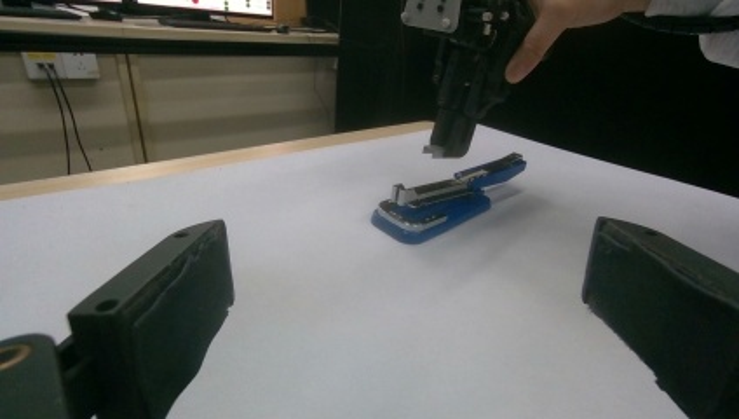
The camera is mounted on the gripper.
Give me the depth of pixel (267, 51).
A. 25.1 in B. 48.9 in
B
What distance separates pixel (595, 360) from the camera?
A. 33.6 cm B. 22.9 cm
B
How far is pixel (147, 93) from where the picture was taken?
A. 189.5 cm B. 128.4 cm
B
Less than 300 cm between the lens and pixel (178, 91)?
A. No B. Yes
B
